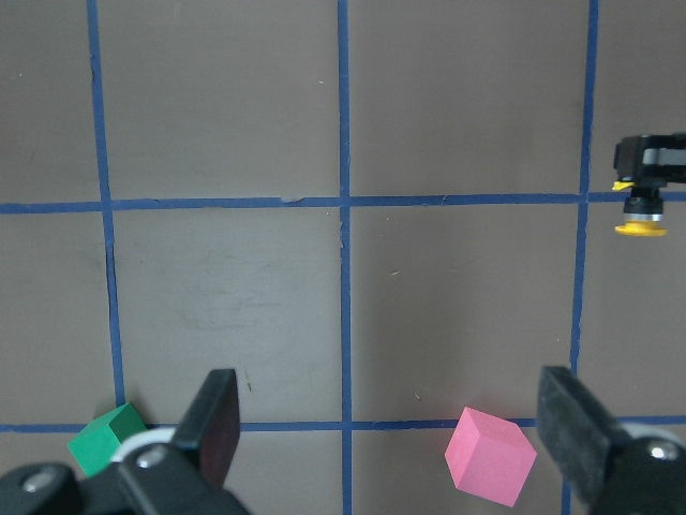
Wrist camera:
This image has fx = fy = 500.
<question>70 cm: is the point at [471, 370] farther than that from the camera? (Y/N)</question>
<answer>N</answer>
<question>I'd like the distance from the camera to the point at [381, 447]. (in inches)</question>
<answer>Roughly 21.0 in from the viewpoint.</answer>
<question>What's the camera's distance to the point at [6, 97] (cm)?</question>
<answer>The depth is 48.1 cm.</answer>
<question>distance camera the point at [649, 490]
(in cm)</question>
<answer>Depth: 8.3 cm.</answer>
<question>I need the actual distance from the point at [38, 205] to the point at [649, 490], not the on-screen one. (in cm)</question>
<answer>I'd say 55.5 cm.</answer>
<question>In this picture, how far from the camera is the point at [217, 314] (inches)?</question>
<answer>The depth is 20.2 in.</answer>
